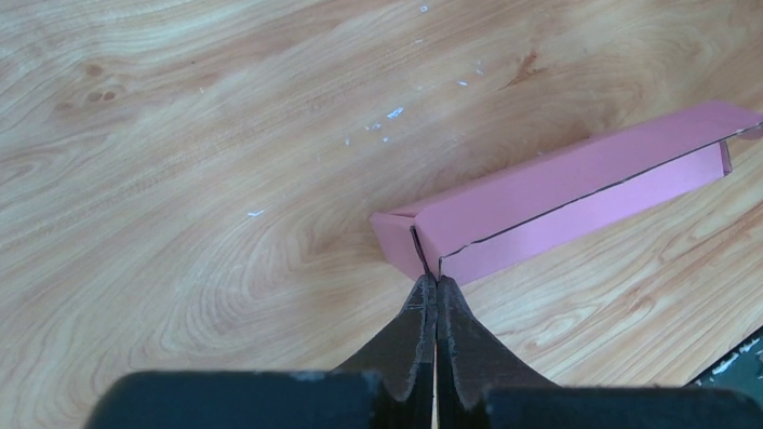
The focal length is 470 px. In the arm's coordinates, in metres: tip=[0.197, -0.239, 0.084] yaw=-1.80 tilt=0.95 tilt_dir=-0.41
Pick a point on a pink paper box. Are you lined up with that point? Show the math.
Pink paper box: pixel (497, 220)
Spot straight below the gripper: (396, 272)
Gap right in the picture ≈ 0.014 m
Gap up in the picture ≈ 0.020 m
Picture right, in the arm's axes = (cos(yaw), sin(yaw)) = (cos(-1.80), sin(-1.80)) = (-0.227, -0.974)
Picture up, in the arm's axes = (-sin(yaw), cos(yaw)) = (0.974, -0.227)
Move = gap right × picture right + gap up × picture up = 0.014 × (-0.227, -0.974) + 0.020 × (0.974, -0.227) = (0.016, -0.018) m
Goal = tip + move = (0.197, -0.239) + (0.016, -0.018) = (0.213, -0.257) m
Distance to move = √(0.016² + (-0.018)²) = 0.024 m
Lined up (within 0.02 m)? 0.024 ≥ 0.02, so no
